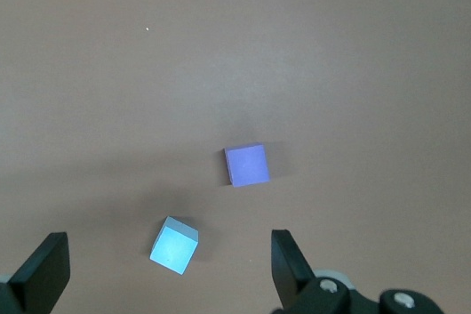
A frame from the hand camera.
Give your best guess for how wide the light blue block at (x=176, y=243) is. 6.3 cm
